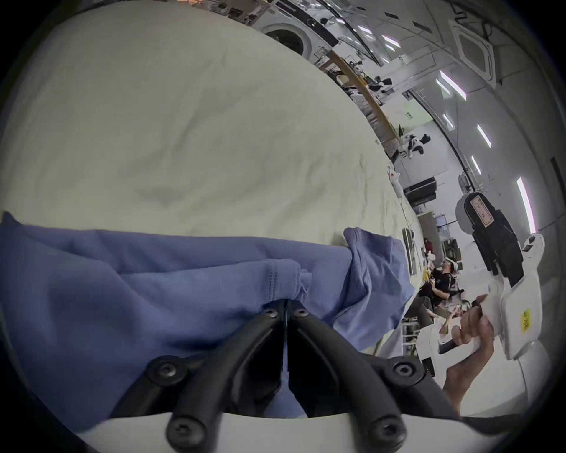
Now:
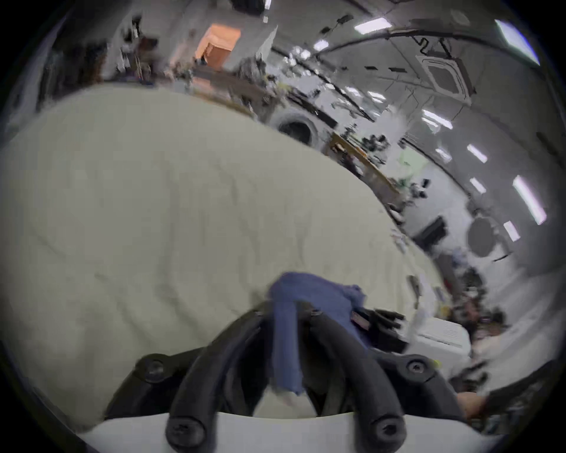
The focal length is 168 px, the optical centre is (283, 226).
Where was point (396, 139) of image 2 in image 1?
[402, 89]
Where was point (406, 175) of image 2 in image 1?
[406, 126]
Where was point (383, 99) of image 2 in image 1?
[397, 47]
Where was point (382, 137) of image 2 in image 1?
[388, 80]
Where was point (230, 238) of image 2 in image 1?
out of view
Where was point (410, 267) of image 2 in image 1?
[405, 218]
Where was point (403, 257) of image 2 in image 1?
[399, 204]
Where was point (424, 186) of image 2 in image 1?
[422, 141]
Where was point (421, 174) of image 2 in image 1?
[422, 130]
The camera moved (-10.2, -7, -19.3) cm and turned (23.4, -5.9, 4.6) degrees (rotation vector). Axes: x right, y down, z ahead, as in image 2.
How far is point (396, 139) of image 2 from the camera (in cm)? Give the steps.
Same point in image 1: (402, 89)
Lens distortion: too large to triangulate
Estimated depth ≈ 538.0 cm
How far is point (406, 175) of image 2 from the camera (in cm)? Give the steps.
Same point in image 1: (406, 126)
Lens distortion: too large to triangulate
Estimated depth ≈ 409.0 cm
